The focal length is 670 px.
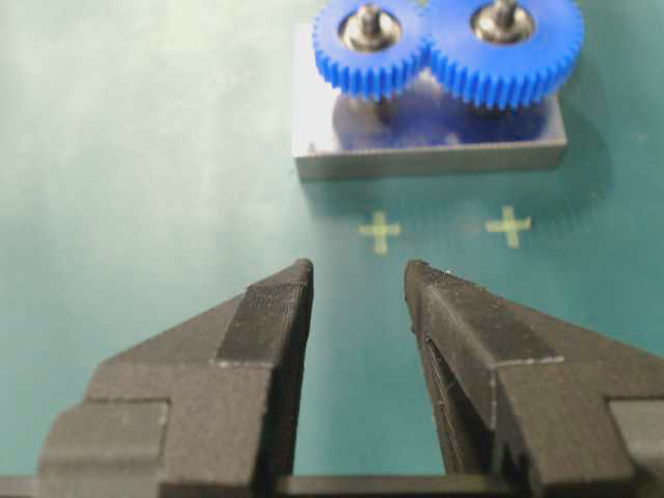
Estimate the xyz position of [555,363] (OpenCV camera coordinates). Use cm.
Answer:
(3.0, 1.4, 9.0)

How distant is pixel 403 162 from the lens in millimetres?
375

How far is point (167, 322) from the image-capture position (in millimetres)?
353

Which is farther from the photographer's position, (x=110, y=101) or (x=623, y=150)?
(x=110, y=101)

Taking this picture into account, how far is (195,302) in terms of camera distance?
35.8 cm

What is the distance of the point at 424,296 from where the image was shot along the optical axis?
136 millimetres

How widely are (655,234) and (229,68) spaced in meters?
0.272

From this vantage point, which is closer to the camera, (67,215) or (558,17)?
(558,17)

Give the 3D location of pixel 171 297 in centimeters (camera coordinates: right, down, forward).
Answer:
(-8.3, 2.0, 36.0)

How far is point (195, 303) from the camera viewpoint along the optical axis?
35.7 centimetres

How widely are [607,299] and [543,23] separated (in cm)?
14.6

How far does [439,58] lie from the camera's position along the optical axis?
1.124ft

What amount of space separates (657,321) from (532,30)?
0.528ft

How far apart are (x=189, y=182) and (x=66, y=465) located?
0.327m

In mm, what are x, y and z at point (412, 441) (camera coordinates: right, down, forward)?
(40, 86, 316)

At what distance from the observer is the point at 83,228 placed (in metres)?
0.383

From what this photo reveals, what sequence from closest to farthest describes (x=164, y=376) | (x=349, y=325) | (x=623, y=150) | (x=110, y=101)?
(x=164, y=376) → (x=349, y=325) → (x=623, y=150) → (x=110, y=101)

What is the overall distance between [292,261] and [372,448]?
0.108 metres

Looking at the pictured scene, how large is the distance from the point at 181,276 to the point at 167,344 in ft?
0.896

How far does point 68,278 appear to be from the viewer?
14.50 inches

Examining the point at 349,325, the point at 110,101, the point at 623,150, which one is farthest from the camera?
the point at 110,101

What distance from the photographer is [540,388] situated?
0.272 ft

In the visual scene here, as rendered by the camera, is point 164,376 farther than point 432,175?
No
